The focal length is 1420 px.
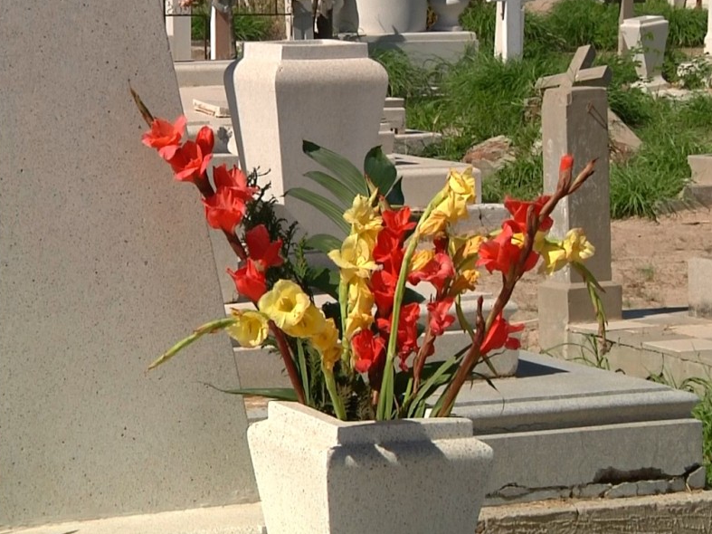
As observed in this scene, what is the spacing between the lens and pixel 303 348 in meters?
2.67

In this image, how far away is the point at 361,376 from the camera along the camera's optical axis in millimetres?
2606

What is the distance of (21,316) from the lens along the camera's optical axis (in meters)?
2.70

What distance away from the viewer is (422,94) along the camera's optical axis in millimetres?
15029

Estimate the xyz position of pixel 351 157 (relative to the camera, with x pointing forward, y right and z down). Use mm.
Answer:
(5140, -16, -397)

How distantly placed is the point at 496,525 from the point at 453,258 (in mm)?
1392

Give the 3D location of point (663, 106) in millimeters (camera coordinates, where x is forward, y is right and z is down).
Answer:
(13944, 3013, -1573)

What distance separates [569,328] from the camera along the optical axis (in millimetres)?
6782

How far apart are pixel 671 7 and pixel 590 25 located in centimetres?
331

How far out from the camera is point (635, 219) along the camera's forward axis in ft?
34.2

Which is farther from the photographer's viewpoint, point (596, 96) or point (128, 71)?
point (596, 96)

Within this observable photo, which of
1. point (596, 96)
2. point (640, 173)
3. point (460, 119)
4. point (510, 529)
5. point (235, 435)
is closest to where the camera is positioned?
point (235, 435)

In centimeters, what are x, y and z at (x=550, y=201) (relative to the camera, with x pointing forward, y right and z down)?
(235, 32, -11)

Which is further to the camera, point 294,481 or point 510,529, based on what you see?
point 510,529

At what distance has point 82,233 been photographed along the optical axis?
2719 mm

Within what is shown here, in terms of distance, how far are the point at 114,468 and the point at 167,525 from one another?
158 mm

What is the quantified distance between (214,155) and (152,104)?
12.1 feet

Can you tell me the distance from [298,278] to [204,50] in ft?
55.3

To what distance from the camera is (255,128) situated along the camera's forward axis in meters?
5.32

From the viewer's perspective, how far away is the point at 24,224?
2693 mm

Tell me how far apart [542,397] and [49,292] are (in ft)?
5.38

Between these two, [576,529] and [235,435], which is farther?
[576,529]

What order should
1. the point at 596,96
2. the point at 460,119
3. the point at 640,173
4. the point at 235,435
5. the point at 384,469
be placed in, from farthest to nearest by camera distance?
the point at 460,119, the point at 640,173, the point at 596,96, the point at 235,435, the point at 384,469
